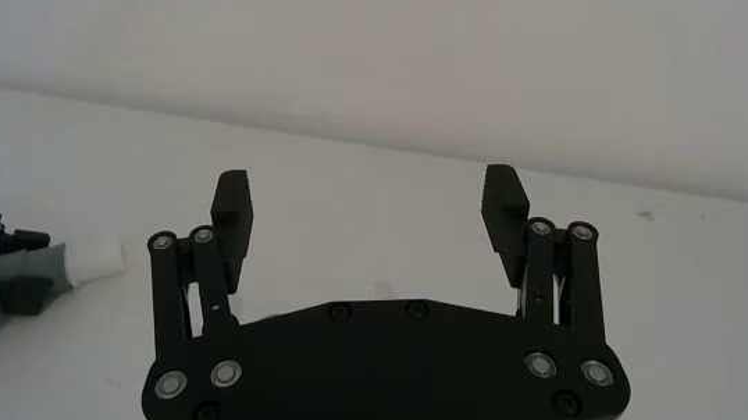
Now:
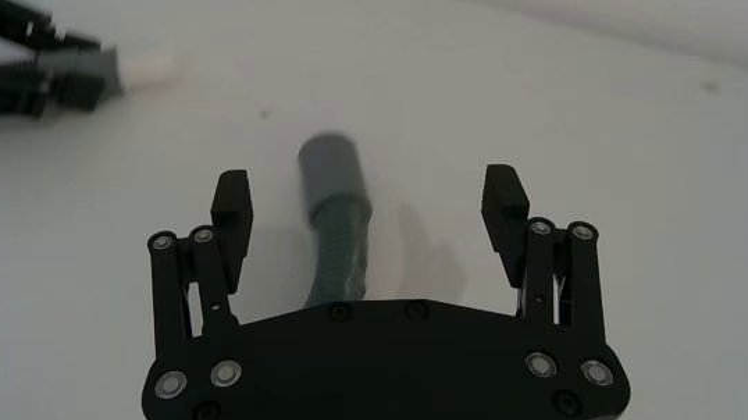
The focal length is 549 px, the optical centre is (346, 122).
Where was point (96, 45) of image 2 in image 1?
[44, 244]
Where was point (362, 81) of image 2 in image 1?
[310, 249]
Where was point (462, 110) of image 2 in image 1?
[409, 268]
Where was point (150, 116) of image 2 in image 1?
[98, 312]
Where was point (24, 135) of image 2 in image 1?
out of view
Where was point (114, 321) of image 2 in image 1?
out of view
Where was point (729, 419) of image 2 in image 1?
out of view
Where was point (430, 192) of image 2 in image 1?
hidden
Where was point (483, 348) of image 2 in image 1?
on the gripper
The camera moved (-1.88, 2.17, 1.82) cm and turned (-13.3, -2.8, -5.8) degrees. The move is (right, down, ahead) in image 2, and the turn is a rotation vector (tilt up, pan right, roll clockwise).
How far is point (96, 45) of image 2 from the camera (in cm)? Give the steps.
In image 1: (44, 244)
Lens distortion: small
Corrected for the turn = (44, 244) rotated by (13.3, 2.8, 5.8) degrees = (79, 85)
Disparity in y = 85 - 45 = 40 px
Pixels from centre = 85 - 122 = -37 px
Depth = (focal length * move down - pixels from centre * move ahead) / disparity = (549 * 2.17 - (-37) * 1.82) / 40 = (1191.33 - (-67.34)) / 40 = 1258.67 / 40 = 31.5 cm
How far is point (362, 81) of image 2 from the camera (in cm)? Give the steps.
In image 1: (310, 249)
Lens distortion: small
Corrected for the turn = (310, 249) rotated by (13.3, 2.8, 5.8) degrees = (332, 117)
Disparity in y = 117 - 81 = 36 px
Pixels from centre = 117 - 122 = -5 px
Depth = (focal length * move down - pixels from centre * move ahead) / disparity = (549 * 2.17 - (-5) * 1.82) / 36 = (1191.33 - (-9.1)) / 36 = 1200.43 / 36 = 33.3 cm
